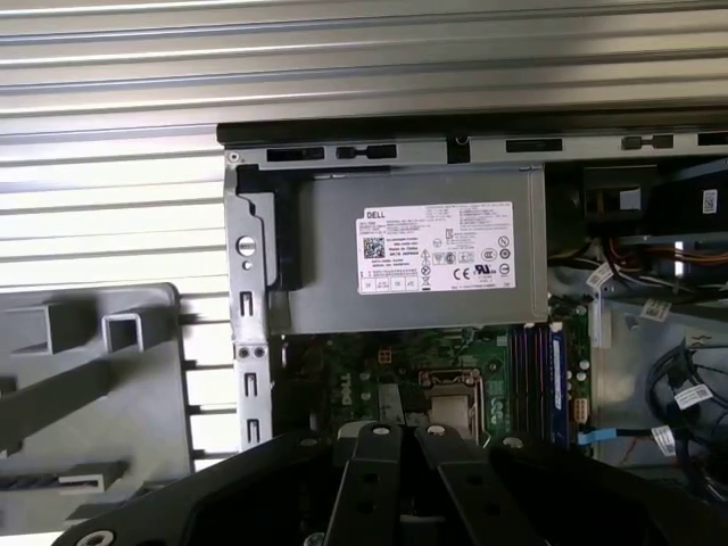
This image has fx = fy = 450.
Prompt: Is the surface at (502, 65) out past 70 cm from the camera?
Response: Nope.

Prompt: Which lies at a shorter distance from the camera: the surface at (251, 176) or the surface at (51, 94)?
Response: Of the surface at (51, 94) and the surface at (251, 176), the one nearer the lens is the surface at (251, 176).

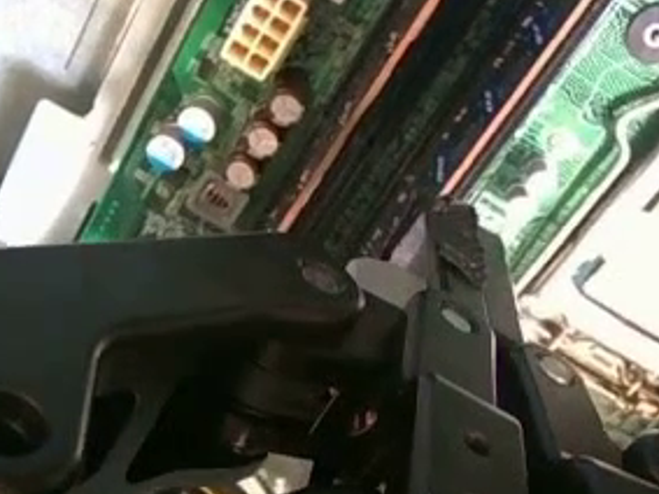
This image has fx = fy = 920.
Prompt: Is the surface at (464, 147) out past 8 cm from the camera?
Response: Yep.

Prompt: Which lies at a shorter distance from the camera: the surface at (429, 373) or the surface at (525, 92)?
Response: Of the surface at (525, 92) and the surface at (429, 373), the one nearer the lens is the surface at (429, 373).

